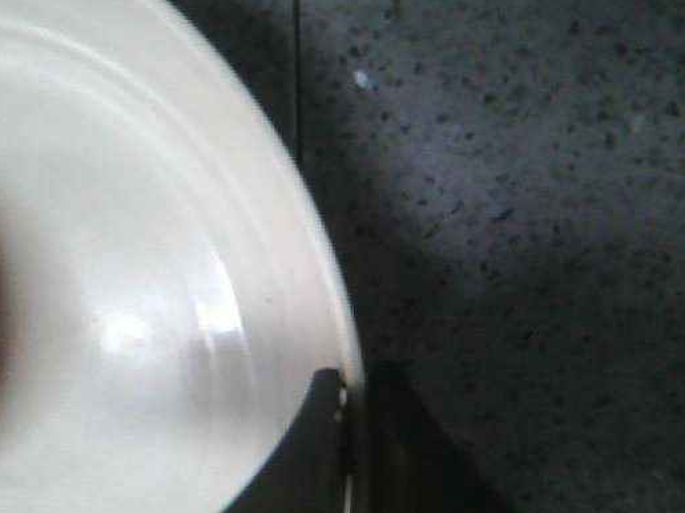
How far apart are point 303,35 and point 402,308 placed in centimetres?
6.2

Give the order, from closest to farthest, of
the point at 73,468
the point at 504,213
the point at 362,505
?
the point at 362,505
the point at 504,213
the point at 73,468

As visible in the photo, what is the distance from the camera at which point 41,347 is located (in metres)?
0.15

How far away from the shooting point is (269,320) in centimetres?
14.2

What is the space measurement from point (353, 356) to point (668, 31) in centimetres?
8.7

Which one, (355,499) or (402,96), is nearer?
(355,499)

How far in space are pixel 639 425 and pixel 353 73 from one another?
3.67 inches

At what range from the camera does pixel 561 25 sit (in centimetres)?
12.8

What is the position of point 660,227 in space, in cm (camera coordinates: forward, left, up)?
(12.9, -6.3, 0.6)

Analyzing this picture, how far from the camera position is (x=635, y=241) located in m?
0.13

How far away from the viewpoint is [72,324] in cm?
15.3

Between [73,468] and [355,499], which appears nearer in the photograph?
[355,499]

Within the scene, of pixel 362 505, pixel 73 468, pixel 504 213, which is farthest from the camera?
pixel 73 468

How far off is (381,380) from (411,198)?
0.04 metres

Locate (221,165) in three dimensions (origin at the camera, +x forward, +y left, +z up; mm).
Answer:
(139, 26, 19)

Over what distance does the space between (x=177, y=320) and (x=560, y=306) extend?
0.272ft

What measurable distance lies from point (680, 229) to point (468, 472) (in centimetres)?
7.8

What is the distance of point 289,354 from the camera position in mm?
140

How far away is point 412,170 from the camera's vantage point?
13.6 centimetres

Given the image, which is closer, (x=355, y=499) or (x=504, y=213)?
(x=355, y=499)

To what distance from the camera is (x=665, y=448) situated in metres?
0.13

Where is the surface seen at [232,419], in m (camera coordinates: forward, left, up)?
(0.148, 0.025, -0.036)

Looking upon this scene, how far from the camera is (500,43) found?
0.13m
